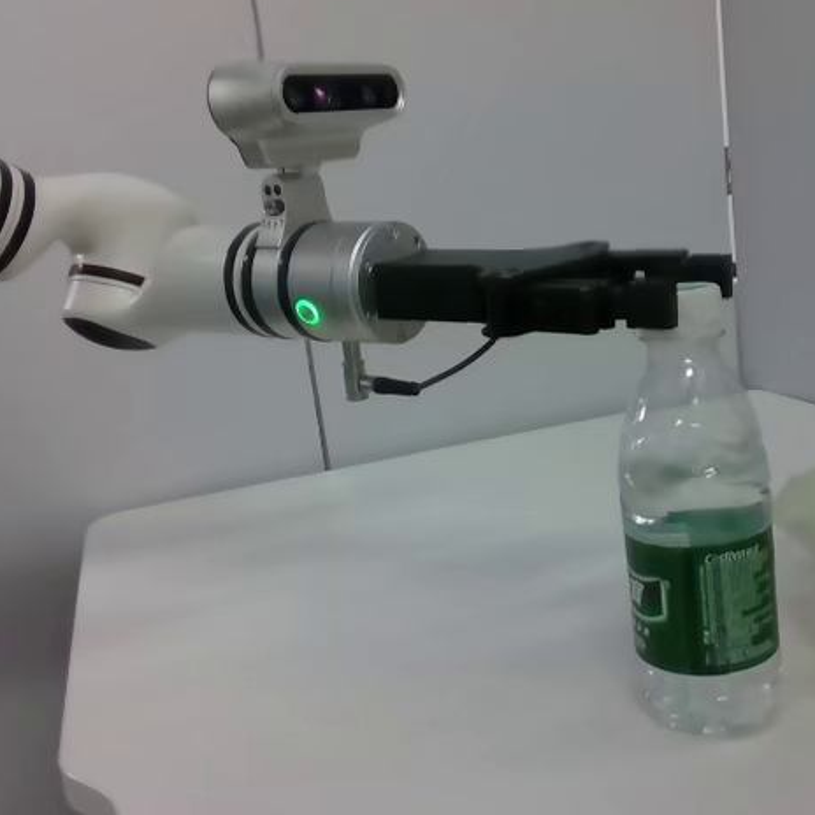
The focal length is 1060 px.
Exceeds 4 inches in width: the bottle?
No
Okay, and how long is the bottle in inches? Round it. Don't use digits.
Seven inches
